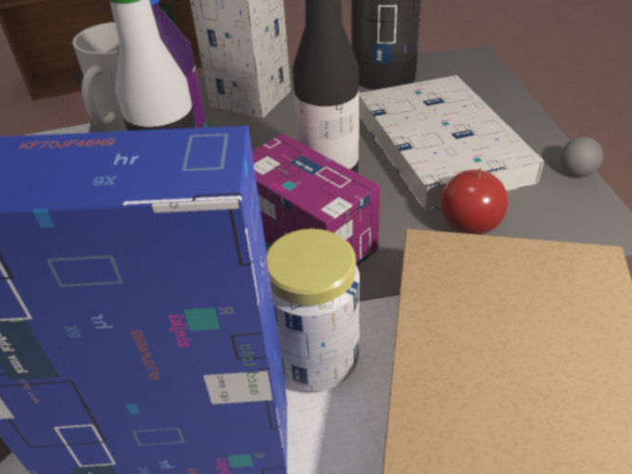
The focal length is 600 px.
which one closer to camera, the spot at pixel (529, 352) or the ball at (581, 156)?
From the camera's viewpoint, the closer of the spot at pixel (529, 352) and the ball at (581, 156) is the spot at pixel (529, 352).
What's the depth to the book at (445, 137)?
Looking through the camera, the book at (445, 137) is about 0.644 m away.
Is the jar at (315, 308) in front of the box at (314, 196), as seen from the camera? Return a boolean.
True
